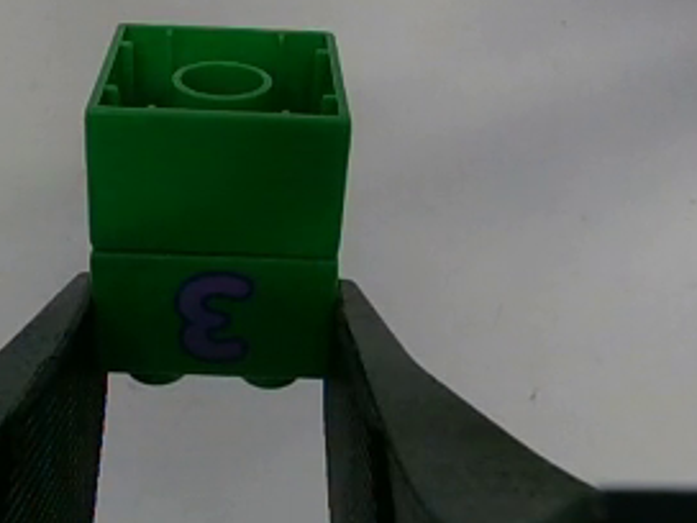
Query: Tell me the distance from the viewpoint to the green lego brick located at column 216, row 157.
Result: The camera is 0.118 m from the green lego brick located at column 216, row 157.
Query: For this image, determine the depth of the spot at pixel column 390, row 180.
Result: 0.342 m.
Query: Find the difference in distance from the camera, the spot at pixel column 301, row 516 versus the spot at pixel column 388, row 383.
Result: About 0.238 m further away.
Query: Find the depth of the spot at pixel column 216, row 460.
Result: That's 0.328 m.
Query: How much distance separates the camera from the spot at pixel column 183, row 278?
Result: Depth: 0.127 m.
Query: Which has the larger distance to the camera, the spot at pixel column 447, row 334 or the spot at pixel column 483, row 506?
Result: It's the spot at pixel column 447, row 334.
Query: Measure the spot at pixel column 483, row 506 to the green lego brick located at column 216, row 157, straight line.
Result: About 0.059 m.
